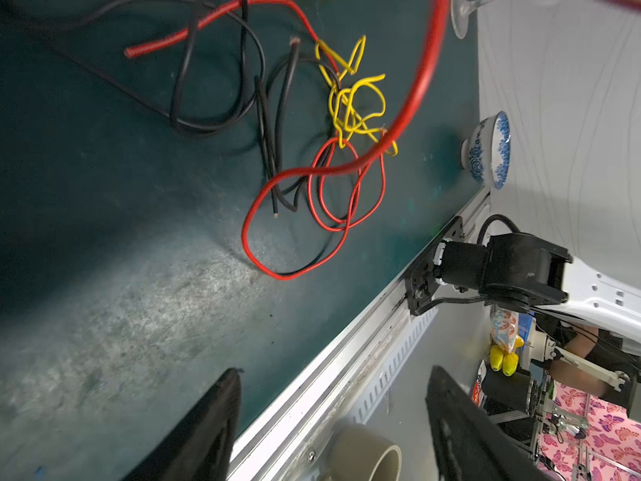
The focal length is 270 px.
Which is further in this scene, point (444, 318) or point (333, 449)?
point (444, 318)

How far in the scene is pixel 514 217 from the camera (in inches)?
23.08

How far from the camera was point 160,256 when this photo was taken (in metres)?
0.16

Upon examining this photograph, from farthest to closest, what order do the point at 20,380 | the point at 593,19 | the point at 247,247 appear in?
the point at 593,19 > the point at 247,247 > the point at 20,380

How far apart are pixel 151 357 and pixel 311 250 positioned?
0.422ft

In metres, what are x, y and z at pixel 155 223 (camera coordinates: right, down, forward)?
(-0.090, -0.009, 0.152)

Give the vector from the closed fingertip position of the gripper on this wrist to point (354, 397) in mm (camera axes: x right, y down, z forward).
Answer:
(34, 115, 207)

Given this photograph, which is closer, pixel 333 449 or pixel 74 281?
pixel 74 281

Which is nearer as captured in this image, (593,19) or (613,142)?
(593,19)

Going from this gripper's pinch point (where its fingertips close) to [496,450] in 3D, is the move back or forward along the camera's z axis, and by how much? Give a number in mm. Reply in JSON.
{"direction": "back", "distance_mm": 36}

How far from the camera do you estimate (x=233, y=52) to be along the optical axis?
171 millimetres

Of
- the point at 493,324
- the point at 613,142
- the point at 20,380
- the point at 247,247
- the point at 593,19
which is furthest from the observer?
the point at 493,324

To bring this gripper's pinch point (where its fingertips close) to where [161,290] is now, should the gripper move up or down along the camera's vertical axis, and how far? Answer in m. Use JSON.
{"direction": "up", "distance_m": 0.021}

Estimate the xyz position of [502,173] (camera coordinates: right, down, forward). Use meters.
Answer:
(0.327, -0.112, 0.465)

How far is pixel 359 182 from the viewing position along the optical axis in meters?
0.27

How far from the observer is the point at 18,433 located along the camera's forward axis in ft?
0.41

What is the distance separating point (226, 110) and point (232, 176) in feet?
0.13

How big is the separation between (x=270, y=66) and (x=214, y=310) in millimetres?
162

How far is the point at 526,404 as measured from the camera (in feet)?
2.08

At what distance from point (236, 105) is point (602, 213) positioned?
2.157ft

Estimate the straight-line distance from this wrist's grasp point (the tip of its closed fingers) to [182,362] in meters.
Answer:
0.12

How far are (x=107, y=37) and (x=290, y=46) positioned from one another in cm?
11.4

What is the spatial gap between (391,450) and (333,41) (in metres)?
0.36

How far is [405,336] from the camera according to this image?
0.37m

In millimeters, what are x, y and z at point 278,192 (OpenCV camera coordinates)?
(-31, -34, 202)

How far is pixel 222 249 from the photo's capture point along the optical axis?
0.593 ft

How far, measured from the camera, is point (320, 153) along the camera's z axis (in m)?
0.22
